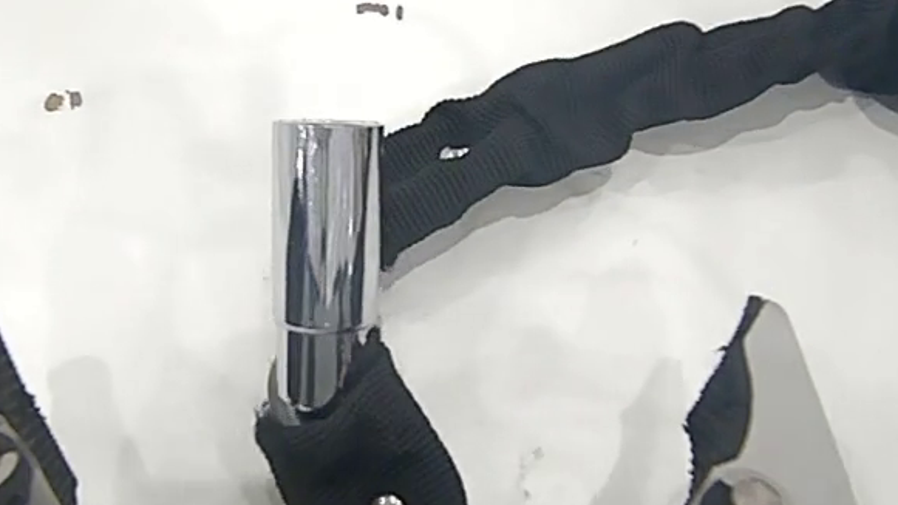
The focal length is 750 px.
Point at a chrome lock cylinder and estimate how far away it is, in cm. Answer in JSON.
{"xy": [329, 246], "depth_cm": 12.0}
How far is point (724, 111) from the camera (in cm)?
16.4
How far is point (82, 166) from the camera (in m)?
0.172
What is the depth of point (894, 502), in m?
0.137
